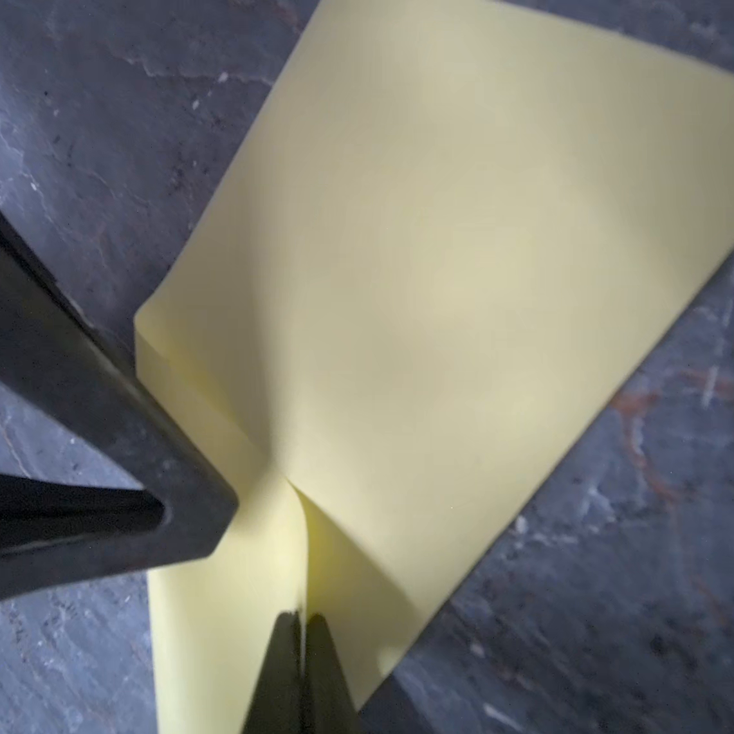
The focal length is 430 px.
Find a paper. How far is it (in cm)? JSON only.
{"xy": [495, 183], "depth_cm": 8.8}
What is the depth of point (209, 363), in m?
0.110
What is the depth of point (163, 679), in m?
0.111
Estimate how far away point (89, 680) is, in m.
0.121
